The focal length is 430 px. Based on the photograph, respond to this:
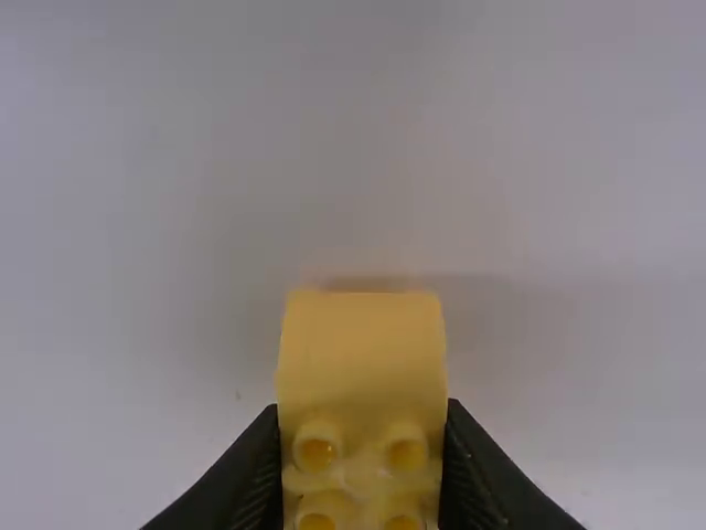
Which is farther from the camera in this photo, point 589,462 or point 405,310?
point 589,462

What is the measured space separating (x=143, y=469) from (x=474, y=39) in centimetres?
14.2

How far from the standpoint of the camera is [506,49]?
8.2cm

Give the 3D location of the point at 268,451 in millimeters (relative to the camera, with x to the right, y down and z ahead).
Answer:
(-16, 31, 72)

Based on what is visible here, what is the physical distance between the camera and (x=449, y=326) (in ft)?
0.36

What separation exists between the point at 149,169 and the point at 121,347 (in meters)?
0.05

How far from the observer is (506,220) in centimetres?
9.8

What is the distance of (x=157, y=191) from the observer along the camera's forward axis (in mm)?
90

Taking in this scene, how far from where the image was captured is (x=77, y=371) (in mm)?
110

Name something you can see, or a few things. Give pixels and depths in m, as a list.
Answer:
- small yellow block (362,349): 0.083 m

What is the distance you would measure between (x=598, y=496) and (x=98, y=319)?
0.17m

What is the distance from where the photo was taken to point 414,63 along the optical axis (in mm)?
83

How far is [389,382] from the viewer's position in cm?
8.2

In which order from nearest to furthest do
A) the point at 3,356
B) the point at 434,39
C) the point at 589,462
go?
the point at 434,39 < the point at 3,356 < the point at 589,462

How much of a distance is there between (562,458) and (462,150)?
106mm

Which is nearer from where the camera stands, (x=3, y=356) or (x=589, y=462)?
(x=3, y=356)

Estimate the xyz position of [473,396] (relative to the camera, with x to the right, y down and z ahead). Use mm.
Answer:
(32, 36, 122)

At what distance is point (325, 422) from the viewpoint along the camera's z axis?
0.265ft
